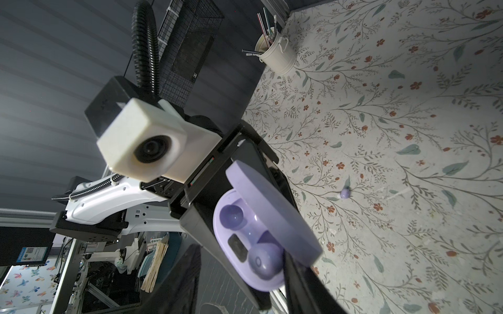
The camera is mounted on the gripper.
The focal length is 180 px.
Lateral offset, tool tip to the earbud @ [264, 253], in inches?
right 0.4 inches
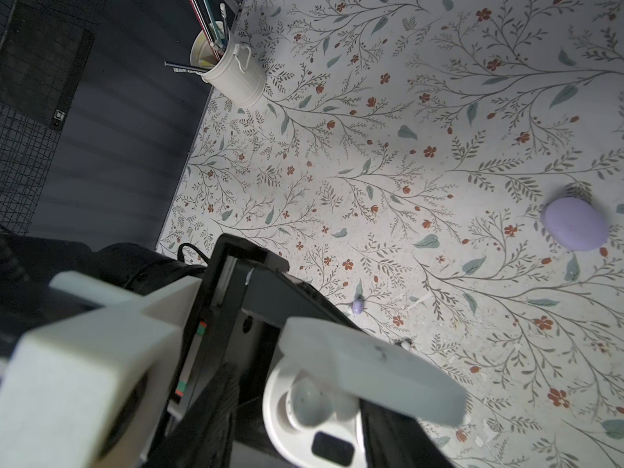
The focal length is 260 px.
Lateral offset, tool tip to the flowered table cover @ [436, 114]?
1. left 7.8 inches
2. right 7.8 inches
2
